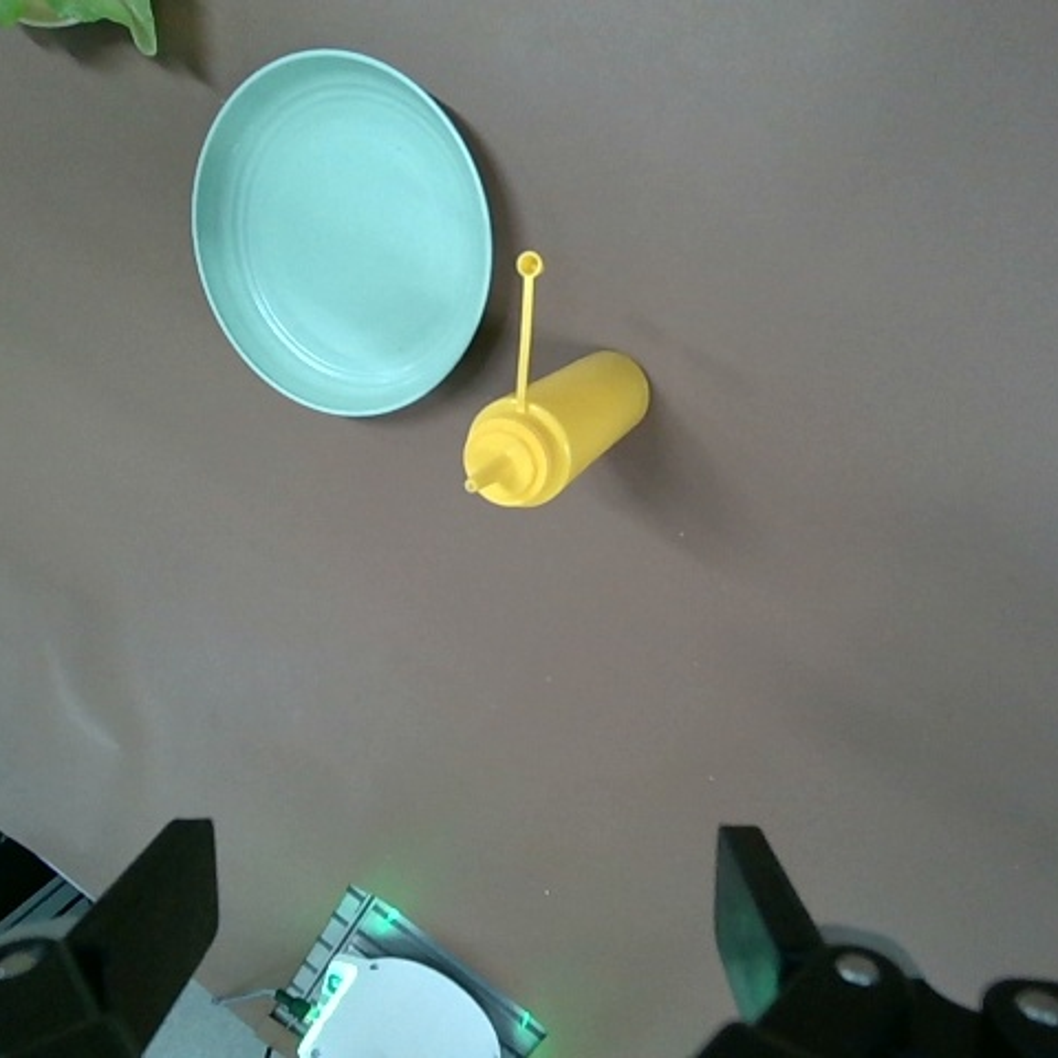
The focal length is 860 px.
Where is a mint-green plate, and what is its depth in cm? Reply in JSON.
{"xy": [340, 214], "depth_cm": 50.1}
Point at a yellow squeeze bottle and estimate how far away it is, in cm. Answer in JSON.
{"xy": [536, 439], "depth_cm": 35.1}
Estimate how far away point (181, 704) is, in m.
0.706
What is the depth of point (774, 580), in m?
0.481
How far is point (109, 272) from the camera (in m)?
0.584
